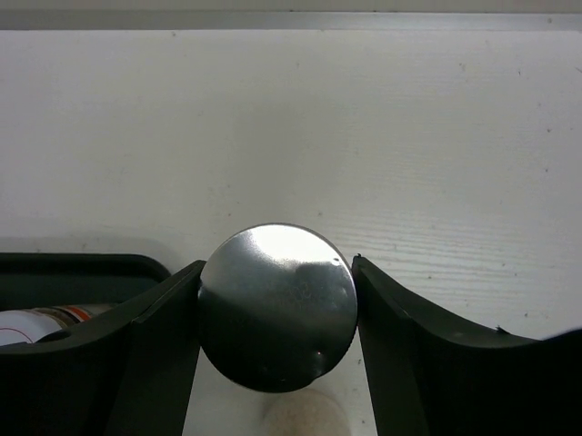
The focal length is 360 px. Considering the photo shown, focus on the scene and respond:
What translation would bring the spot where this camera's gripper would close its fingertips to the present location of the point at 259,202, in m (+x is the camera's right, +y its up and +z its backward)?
(-0.021, 0.034, -0.136)

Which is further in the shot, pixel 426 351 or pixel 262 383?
pixel 262 383

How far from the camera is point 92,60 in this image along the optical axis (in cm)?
32.5

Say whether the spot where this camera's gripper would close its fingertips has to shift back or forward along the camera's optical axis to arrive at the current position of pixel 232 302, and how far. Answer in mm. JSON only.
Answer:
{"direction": "back", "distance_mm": 29}

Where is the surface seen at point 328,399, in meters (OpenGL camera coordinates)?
(0.026, -0.127, -0.253)

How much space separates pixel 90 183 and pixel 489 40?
0.36 metres

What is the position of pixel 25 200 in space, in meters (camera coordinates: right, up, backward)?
(-0.230, 0.018, -0.303)

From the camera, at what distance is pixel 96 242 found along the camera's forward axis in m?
0.29

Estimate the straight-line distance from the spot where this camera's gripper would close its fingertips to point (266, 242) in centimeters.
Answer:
2.8

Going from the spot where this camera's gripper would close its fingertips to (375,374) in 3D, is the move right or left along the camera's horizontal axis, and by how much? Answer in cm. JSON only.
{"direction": "right", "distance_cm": 3.1}

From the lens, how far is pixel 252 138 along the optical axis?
0.971 feet

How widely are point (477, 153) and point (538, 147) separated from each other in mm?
46

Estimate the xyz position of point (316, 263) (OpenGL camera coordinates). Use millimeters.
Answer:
(8, -14, -121)

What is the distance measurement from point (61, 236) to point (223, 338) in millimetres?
245

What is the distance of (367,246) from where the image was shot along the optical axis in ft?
0.89

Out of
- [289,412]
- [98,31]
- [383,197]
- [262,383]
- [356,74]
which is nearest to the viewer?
[262,383]

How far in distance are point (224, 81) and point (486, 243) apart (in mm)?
250

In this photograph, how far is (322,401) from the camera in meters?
0.25

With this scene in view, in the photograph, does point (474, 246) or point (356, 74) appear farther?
point (356, 74)

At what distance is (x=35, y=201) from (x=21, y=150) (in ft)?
0.17

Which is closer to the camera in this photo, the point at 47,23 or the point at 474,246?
the point at 474,246

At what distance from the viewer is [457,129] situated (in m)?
0.28

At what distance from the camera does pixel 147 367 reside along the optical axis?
0.09 metres

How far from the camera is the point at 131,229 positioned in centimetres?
29.0

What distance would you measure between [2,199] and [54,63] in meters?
0.13

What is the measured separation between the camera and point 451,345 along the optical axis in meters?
0.06

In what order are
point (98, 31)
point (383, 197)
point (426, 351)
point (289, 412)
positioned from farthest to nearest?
point (98, 31) > point (383, 197) > point (289, 412) > point (426, 351)
